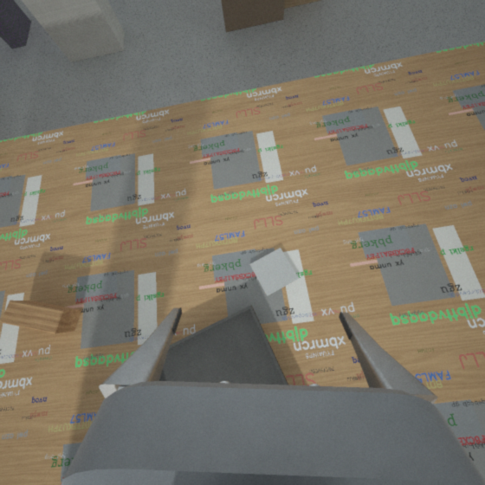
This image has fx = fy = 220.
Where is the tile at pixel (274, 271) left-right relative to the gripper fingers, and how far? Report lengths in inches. 1.1 to the right
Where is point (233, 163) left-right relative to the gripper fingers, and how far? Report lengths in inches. 1.3 to the left
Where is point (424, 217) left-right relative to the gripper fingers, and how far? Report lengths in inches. 9.1 to the right
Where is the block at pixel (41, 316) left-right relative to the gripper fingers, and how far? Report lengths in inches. 10.8 to the left
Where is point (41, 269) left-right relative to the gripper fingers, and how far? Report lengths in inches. 12.8 to the left
